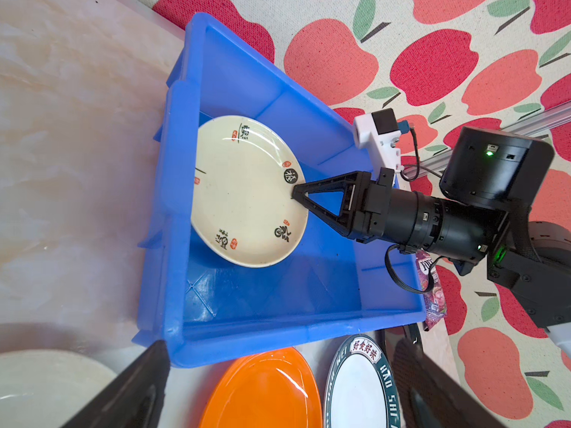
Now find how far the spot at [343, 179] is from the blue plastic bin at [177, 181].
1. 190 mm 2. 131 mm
1
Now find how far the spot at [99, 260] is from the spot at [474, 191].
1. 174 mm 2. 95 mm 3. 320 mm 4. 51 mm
3
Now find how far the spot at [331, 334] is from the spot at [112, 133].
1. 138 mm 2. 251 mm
2
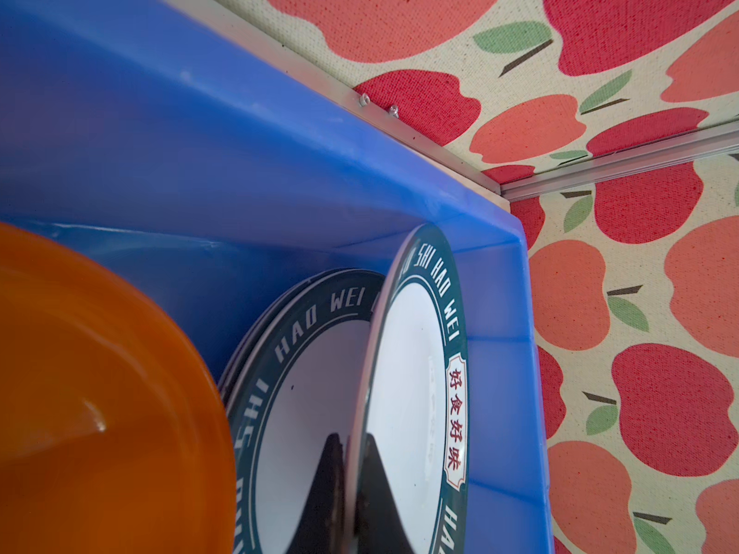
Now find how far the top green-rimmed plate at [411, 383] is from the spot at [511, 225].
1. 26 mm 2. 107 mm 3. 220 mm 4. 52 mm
2
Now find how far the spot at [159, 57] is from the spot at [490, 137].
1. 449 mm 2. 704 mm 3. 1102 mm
1
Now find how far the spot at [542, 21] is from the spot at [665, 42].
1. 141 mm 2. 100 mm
1
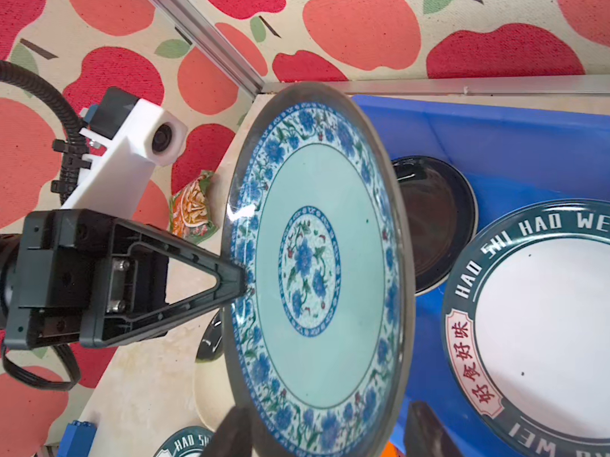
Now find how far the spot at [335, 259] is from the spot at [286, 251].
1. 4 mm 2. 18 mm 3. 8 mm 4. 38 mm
4
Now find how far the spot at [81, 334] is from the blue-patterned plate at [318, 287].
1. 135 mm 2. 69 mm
1
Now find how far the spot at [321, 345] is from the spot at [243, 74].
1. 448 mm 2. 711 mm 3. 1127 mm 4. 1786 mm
2
